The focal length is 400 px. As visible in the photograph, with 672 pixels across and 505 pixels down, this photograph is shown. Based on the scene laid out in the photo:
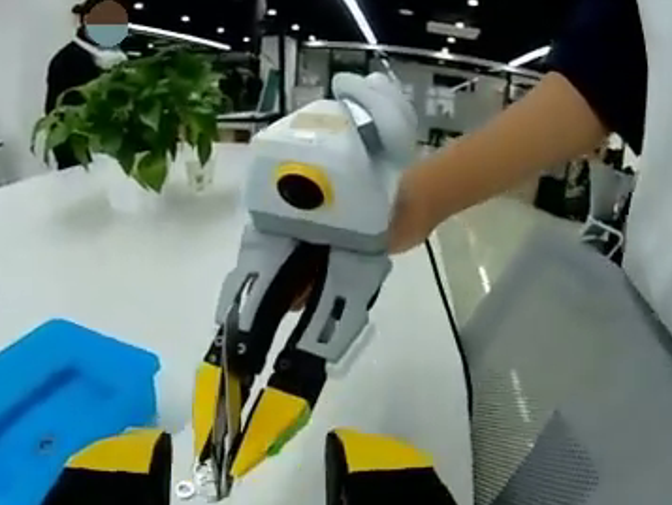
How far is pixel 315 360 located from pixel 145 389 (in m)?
0.16

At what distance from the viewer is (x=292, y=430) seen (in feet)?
0.56

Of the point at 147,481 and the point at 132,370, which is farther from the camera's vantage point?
the point at 132,370

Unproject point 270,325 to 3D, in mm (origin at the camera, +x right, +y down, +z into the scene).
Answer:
(-35, 39, 208)

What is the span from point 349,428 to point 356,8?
5.50 m

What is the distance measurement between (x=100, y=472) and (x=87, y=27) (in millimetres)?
1741

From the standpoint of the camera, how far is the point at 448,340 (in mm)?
440

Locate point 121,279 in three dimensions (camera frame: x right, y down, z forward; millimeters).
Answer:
(-279, 37, 466)

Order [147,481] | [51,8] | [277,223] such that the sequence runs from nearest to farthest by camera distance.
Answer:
[147,481]
[277,223]
[51,8]

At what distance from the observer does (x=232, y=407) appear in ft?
0.57

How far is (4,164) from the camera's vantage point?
88.02 inches

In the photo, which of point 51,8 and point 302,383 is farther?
point 51,8

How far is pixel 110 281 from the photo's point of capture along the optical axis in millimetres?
457

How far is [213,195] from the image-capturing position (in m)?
0.91

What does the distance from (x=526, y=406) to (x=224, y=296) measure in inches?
11.81

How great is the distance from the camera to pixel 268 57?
80.03 inches

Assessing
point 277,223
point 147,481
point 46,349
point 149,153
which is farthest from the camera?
point 149,153

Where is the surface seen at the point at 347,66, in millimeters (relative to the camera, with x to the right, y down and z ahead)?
(289, -2895, 5804)

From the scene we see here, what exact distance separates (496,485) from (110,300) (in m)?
0.45

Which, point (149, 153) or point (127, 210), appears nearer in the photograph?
point (149, 153)

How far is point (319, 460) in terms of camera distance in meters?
0.26

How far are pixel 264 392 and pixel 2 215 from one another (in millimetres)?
839

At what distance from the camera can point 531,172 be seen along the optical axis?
10.58 inches
